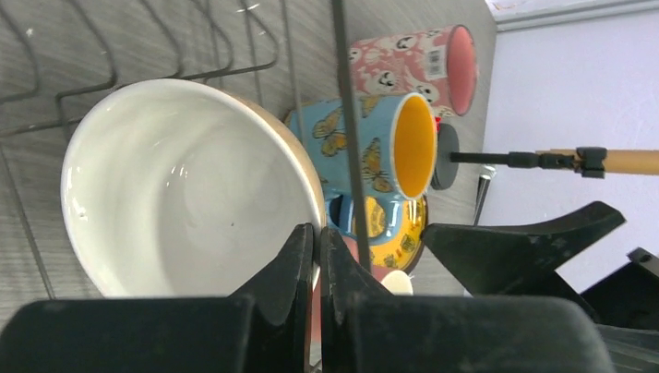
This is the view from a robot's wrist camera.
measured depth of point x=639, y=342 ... 6 in
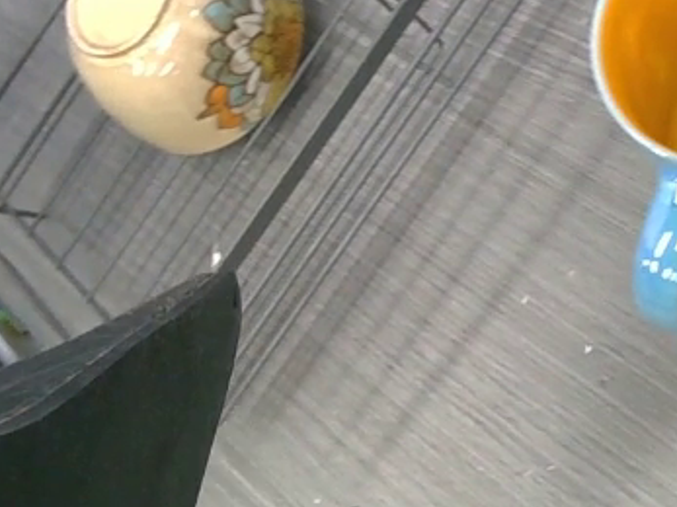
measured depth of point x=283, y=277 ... 17 in
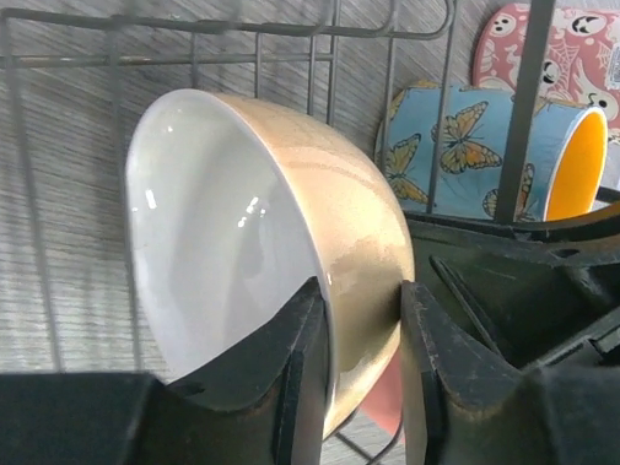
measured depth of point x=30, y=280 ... 8 in
